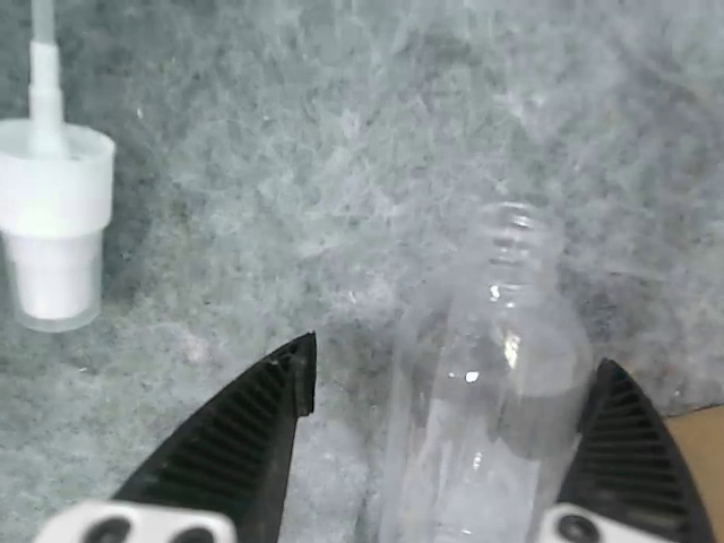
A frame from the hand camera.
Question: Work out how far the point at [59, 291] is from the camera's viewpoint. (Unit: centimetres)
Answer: 10.5 cm

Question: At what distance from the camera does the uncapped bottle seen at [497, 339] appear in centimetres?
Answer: 11.8 cm

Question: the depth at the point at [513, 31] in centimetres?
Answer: 9.9 cm

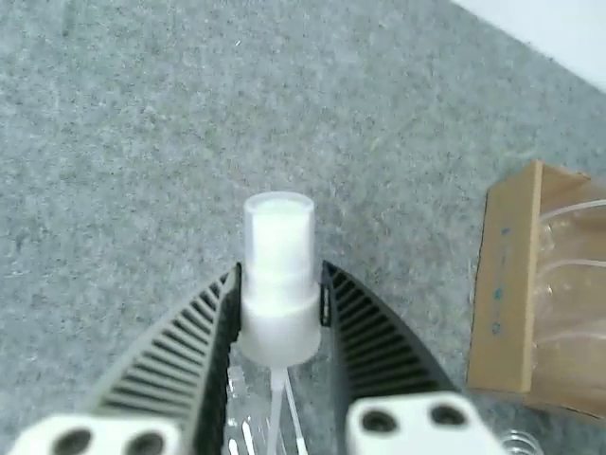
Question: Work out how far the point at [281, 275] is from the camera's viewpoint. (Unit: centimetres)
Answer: 12.1 cm

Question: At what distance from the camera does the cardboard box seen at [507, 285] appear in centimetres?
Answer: 28.4 cm

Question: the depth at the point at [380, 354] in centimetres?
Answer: 9.6 cm

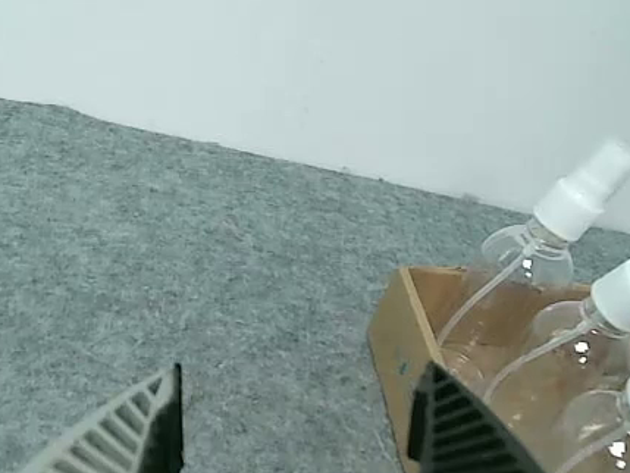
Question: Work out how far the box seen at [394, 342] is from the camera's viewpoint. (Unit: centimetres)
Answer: 35.4 cm

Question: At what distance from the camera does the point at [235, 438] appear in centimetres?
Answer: 30.8 cm

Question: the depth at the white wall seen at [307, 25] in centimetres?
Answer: 45.7 cm

